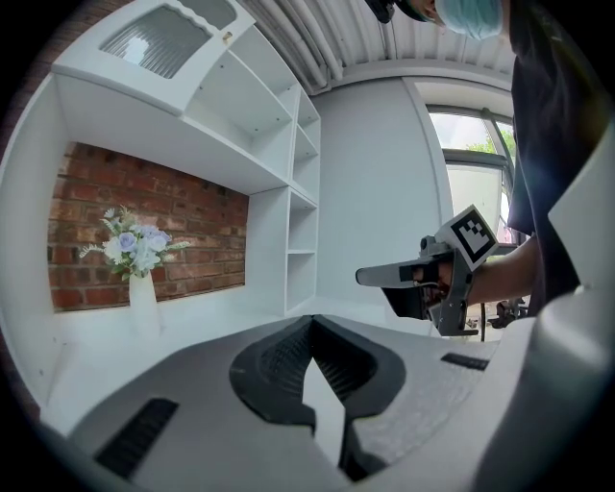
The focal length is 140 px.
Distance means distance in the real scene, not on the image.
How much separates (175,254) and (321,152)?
50.23 inches

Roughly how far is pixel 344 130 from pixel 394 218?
0.894m

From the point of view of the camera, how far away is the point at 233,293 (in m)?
0.573

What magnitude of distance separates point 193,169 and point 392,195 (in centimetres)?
110.4

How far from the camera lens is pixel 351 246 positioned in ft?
3.346

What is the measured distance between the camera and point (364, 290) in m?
0.965

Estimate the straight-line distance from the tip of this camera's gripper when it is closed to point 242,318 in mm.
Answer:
504

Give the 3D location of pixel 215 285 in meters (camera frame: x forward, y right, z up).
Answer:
(0.574, -0.423, -0.183)

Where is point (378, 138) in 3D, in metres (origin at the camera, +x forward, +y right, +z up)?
(0.943, 0.546, 0.853)

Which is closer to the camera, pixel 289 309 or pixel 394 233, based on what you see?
pixel 289 309

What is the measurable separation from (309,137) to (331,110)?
0.728 metres

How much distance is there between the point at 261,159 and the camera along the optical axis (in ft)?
1.935

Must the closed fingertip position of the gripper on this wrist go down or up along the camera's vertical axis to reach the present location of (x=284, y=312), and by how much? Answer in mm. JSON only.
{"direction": "down", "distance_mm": 211}

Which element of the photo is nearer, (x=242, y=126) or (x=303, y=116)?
(x=242, y=126)

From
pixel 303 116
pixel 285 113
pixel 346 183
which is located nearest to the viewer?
pixel 285 113

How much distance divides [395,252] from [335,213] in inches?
20.03

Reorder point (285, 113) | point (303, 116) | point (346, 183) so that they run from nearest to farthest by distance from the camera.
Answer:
point (285, 113), point (303, 116), point (346, 183)

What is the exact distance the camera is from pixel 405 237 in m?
0.866

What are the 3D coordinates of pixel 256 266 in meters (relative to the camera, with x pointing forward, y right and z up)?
(0.601, -0.231, -0.092)

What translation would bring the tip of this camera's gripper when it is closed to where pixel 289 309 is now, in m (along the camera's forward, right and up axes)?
(0.458, -0.091, -0.215)

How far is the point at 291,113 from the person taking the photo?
0.536 meters

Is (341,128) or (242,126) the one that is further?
(341,128)

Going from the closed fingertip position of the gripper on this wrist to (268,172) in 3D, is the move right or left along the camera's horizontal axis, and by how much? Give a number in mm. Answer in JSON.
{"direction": "left", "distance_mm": 143}

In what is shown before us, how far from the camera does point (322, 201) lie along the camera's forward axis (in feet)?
3.709

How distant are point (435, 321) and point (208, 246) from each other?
2.379 feet

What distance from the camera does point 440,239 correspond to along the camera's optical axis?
161mm

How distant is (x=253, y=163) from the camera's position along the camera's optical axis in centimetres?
38.0
